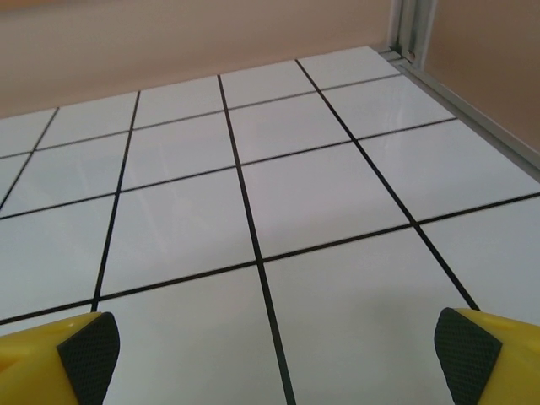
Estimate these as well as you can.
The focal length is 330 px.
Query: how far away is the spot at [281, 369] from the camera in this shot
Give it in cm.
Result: 15.7 centimetres
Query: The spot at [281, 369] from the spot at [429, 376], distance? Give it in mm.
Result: 67 millimetres
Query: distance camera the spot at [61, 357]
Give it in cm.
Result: 7.0 centimetres
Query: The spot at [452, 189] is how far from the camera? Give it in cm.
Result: 22.8 centimetres
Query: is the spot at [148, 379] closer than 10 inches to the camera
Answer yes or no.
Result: yes
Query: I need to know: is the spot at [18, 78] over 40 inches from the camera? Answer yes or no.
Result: no
